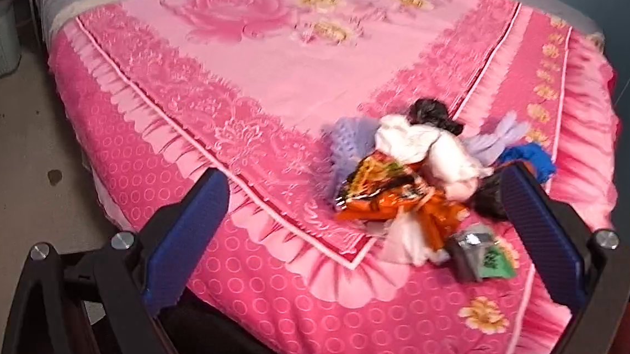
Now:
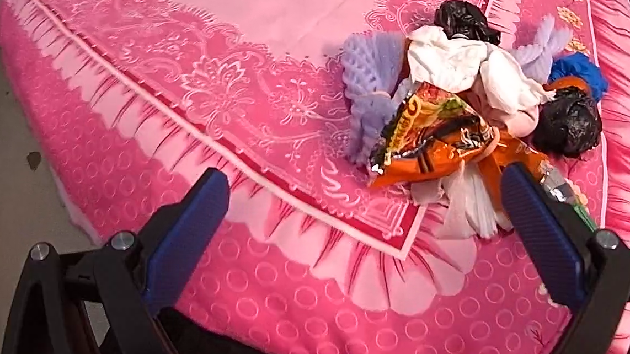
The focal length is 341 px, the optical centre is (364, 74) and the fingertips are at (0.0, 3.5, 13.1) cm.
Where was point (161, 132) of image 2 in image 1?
[196, 163]
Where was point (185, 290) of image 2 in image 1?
[193, 270]
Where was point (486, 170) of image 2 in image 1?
[422, 218]
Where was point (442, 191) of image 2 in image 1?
[387, 227]
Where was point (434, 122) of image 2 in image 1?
[384, 178]
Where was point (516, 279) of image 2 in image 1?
[438, 300]
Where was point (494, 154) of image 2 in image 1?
[426, 206]
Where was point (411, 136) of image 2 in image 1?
[367, 186]
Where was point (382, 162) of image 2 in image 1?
[345, 200]
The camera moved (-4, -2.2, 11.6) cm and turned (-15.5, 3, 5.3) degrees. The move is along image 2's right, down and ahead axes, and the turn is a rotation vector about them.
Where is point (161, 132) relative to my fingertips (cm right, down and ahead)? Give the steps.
In image 1: (196, 163)
Lens distortion: too large to triangulate
Estimated depth ≈ 24.0 cm
Right of the camera ≈ -16.5 cm
Down from the camera ≈ 4.7 cm
From the fingertips = (right, down, depth) - fingertips = (-16.5, 4.7, 24.0) - (0.0, 3.5, 13.1) = (-16.5, 1.2, 10.9) cm
If I closed now, would that point be between the fingertips? no
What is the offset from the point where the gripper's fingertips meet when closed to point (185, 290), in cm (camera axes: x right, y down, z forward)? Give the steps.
In image 1: (193, 270)
Lens distortion: large, but it mostly cancels out here
With the camera's turn undone = (193, 270) rotated by (15.5, -3, -5.3) degrees = (204, 179)
Disparity in y = 179 - 290 = -111 px
Pixels from centre = 179 - 74 = 105 px
Depth = (focal length · move down - pixels from centre · move ahead) / disparity = (341 · (-2.2) - 105 · 11.6) / (-111) = (-750.2 - 1218) / (-111) = -1968.2 / (-111) = 17.7 cm
Right of the camera ≈ -12.4 cm
Down from the camera ≈ 15.1 cm
From the fingertips = (right, down, depth) - fingertips = (-12.4, 15.1, 17.7) - (0.0, 3.5, 13.1) = (-12.4, 11.6, 4.6) cm
If I closed now, would that point be between the fingertips? no
